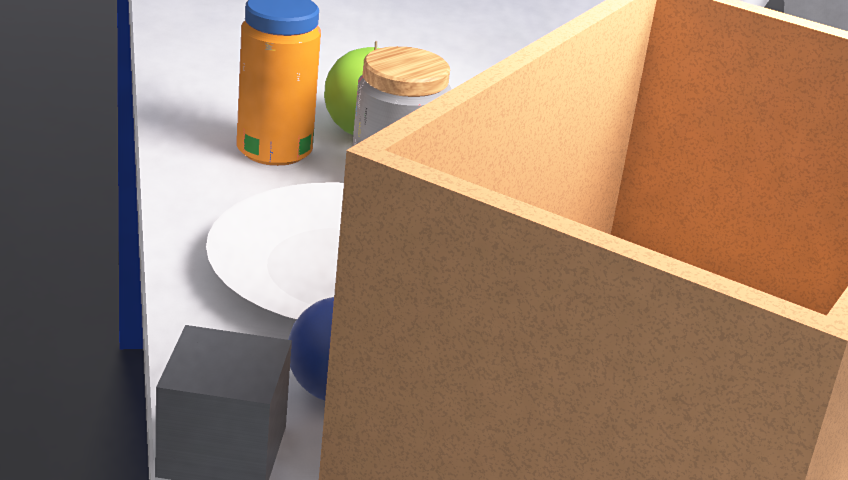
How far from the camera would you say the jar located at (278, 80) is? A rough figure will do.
about 44 inches
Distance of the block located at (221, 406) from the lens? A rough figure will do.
about 31 inches
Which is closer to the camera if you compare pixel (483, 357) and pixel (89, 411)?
pixel (483, 357)
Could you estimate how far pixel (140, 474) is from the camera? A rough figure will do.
about 76 inches
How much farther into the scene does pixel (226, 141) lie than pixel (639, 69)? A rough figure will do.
about 7 inches
